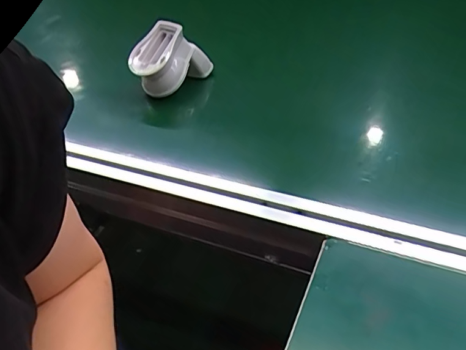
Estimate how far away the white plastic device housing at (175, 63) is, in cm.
60.5
